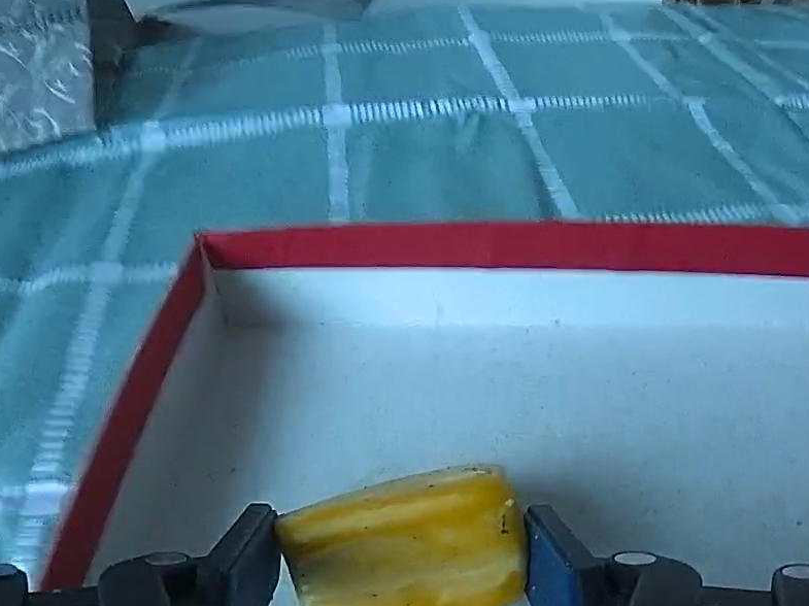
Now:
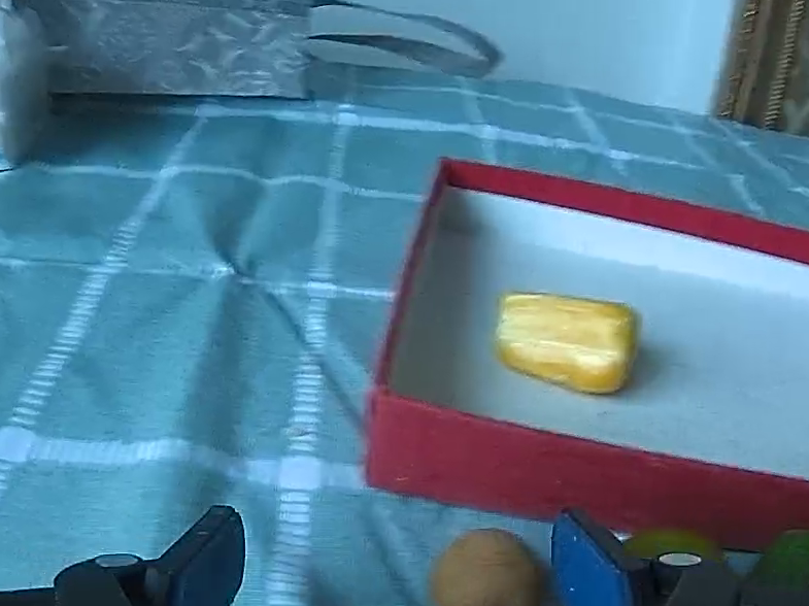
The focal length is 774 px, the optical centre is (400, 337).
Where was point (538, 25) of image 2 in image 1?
out of view
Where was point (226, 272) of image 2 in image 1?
out of view
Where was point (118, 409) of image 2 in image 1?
out of view
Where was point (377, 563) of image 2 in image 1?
out of view
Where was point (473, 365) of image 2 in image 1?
out of view
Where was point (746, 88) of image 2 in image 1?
out of view
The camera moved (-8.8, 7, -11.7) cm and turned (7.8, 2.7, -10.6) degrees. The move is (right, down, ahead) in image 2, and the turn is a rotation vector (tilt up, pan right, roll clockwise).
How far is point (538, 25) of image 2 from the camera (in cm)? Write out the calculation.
Match in image 1: out of view, so can't triangulate
Depth ≈ 74.6 cm
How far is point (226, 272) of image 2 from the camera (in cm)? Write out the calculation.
Match in image 1: out of view, so can't triangulate
Depth ≈ 30.2 cm
